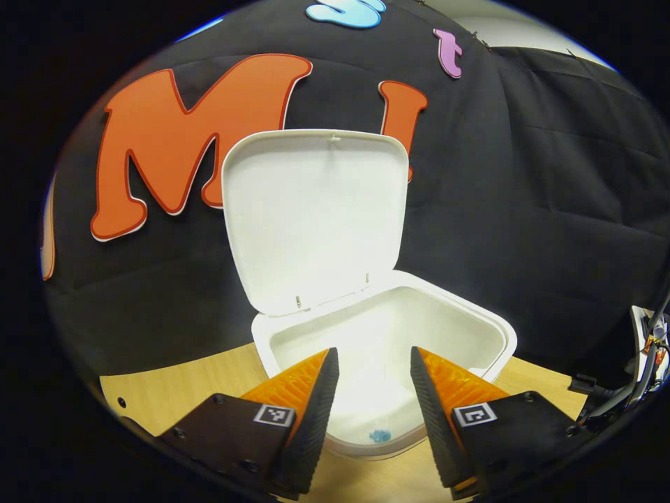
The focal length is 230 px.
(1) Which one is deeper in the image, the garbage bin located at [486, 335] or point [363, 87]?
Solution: point [363, 87]
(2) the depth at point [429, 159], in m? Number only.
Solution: 0.50
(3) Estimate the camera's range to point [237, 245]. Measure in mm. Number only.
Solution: 187
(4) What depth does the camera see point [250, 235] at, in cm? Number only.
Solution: 19
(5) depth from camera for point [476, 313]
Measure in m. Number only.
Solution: 0.18
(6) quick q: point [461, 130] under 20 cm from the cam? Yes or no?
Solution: No
